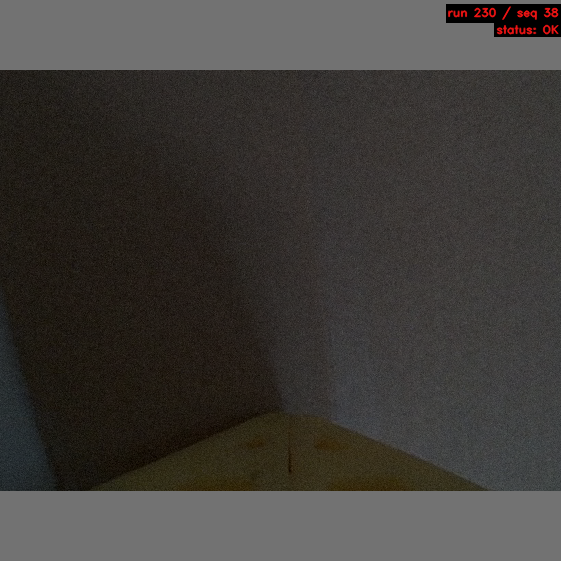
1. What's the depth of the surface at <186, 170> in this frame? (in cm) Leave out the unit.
7.4
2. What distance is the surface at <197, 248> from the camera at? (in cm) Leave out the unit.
7.8
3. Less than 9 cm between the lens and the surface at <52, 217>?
Yes.
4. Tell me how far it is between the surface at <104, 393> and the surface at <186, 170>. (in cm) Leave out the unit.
3.3
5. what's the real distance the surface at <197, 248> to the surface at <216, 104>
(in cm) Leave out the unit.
2.1
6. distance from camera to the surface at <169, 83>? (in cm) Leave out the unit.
7.0
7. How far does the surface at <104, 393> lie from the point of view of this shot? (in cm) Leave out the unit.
7.5
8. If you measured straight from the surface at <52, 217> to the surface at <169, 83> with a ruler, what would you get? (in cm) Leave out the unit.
2.3
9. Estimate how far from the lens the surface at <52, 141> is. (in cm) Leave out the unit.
6.4
